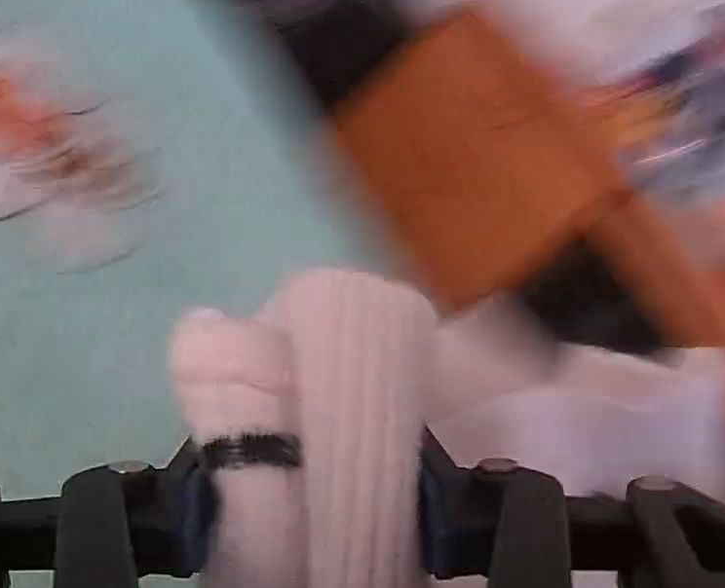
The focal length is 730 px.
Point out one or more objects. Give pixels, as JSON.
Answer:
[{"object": "bunched white sock", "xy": [352, 382]}]

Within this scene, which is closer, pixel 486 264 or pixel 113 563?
pixel 113 563

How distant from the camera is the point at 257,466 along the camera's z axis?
0.11 m

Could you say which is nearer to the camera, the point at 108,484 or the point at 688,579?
the point at 688,579

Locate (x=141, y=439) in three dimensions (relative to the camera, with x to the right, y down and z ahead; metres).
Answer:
(-0.064, 0.043, 0.201)

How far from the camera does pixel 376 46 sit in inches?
49.96

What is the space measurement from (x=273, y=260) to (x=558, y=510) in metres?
0.26

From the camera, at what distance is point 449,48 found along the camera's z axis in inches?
46.33

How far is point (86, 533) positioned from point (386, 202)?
119.8 cm

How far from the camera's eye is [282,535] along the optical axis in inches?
4.31

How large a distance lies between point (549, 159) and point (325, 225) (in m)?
0.78

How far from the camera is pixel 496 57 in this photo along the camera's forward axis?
3.699 ft

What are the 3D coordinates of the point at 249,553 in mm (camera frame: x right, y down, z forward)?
(-17, 41, 108)

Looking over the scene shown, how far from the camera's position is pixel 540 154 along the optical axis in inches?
43.50

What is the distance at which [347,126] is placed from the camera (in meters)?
1.30

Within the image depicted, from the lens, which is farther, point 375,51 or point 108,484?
point 375,51

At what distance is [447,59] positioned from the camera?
46.50 inches

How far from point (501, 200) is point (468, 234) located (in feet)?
0.27
